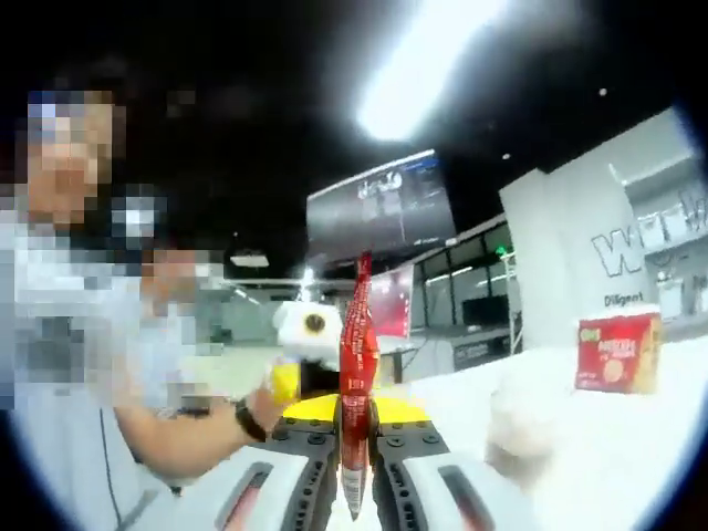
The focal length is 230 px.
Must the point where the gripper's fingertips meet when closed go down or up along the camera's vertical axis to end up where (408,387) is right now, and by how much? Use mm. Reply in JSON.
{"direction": "down", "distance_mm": 258}

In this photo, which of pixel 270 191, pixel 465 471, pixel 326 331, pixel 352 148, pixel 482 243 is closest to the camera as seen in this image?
pixel 465 471

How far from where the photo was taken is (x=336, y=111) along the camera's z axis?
157.1 centimetres

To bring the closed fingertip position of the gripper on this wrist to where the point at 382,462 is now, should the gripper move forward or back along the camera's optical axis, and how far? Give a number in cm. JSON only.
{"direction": "back", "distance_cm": 5.1}

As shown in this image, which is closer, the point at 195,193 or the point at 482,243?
the point at 195,193

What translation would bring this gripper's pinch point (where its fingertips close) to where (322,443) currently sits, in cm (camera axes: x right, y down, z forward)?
(-2.6, 1.4, -4.2)

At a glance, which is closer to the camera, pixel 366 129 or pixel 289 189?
pixel 366 129

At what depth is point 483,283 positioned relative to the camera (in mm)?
3661

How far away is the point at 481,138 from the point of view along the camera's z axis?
1746 mm

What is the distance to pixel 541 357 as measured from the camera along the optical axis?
27.84 inches

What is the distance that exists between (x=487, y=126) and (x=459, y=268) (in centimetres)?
301.2

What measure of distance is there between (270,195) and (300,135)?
106.0 centimetres

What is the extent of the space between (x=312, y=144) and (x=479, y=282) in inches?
135.97

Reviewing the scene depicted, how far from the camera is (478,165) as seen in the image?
214.5 centimetres

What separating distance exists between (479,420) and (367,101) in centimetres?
210.3

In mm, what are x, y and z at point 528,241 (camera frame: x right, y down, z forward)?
(2041, -524, 2180)

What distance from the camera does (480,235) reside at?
3704 millimetres

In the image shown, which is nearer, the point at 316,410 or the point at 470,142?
the point at 316,410

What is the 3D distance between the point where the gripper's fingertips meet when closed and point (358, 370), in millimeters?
12

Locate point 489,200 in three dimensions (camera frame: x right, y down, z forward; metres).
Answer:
(1.937, -1.234, 2.823)

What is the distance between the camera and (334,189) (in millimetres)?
924

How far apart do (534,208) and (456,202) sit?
120.7 centimetres

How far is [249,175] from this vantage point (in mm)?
2255

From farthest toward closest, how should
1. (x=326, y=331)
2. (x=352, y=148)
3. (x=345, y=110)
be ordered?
(x=352, y=148), (x=345, y=110), (x=326, y=331)

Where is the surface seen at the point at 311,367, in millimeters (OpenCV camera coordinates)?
(-48, 90, 242)

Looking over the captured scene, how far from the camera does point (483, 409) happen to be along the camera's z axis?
1.307ft

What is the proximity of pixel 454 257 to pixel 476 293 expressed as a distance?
0.929 meters
